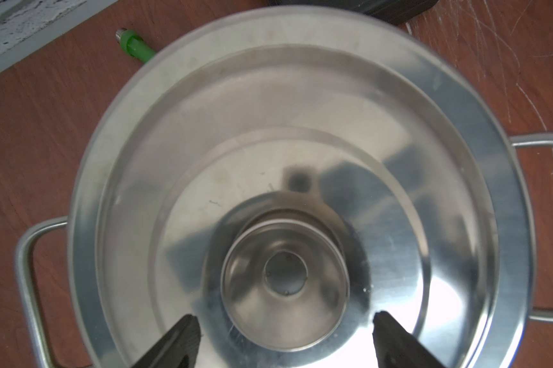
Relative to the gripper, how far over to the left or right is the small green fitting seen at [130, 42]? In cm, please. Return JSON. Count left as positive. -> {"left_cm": 19.8}
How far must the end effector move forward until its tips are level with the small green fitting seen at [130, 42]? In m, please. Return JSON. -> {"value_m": 0.265}
